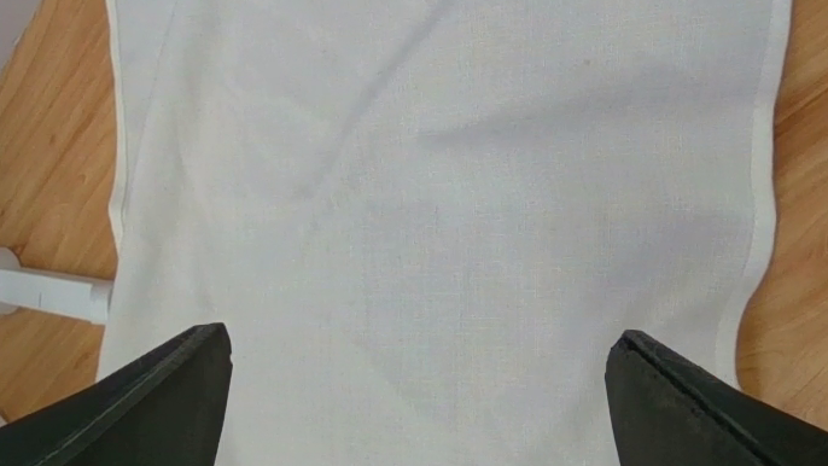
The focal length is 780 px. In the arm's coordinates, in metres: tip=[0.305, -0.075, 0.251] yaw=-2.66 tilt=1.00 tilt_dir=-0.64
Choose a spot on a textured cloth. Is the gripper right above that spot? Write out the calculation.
Textured cloth: pixel (445, 6)
Where the gripper would land: (723, 273)
Gap right in the picture ≈ -0.140 m
Gap up in the picture ≈ 0.140 m
Picture right, in the arm's axes = (cos(yaw), sin(yaw)) = (cos(-2.66), sin(-2.66)) = (-0.886, -0.463)
Picture up, in the arm's axes = (-sin(yaw), cos(yaw)) = (0.463, -0.886)
Move = gap right · picture right + gap up · picture up = -0.140 · (-0.886, -0.463) + 0.140 · (0.463, -0.886) = (0.189, -0.059) m
New position = tip + move = (0.305, -0.075) + (0.189, -0.059) = (0.494, -0.134) m
Distance to move = √(0.189² + (-0.059)²) = 0.198 m
Lined up (within 0.02 m)? 0.198 ≥ 0.02, so no
